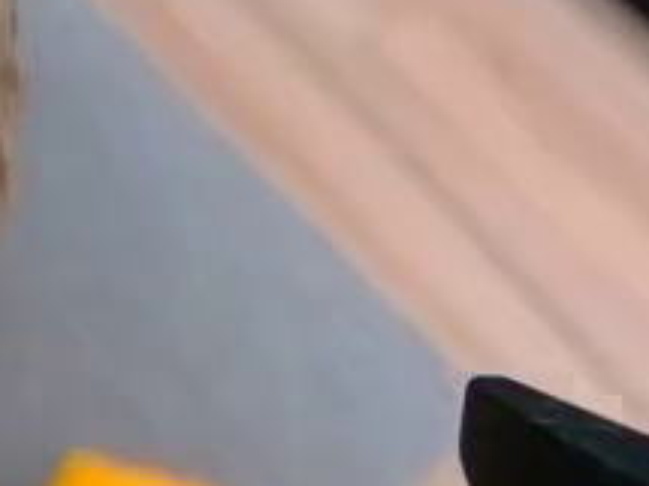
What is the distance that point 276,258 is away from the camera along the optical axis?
1.253 ft

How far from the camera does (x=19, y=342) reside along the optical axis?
347 millimetres

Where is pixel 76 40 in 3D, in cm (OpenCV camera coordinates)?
(-10.6, -8.7, 41.0)

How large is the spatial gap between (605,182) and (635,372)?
0.079m

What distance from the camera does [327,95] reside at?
0.420m

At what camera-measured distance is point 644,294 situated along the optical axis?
1.324ft

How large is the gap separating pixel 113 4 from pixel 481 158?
168mm

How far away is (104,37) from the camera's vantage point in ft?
1.356

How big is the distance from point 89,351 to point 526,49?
229 mm

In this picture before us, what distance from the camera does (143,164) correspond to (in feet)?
1.278

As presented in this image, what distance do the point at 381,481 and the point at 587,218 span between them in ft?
0.448

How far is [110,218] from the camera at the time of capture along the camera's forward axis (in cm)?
37.6

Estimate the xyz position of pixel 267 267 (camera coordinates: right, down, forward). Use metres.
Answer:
(-0.023, 0.009, 0.379)

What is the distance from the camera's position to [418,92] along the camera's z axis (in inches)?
16.86

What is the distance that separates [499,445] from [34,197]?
29.9 cm

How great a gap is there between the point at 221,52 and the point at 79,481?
21.3cm

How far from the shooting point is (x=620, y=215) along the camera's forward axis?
16.42 inches

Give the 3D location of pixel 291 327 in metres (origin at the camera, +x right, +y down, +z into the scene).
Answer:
(-0.014, 0.031, 0.370)
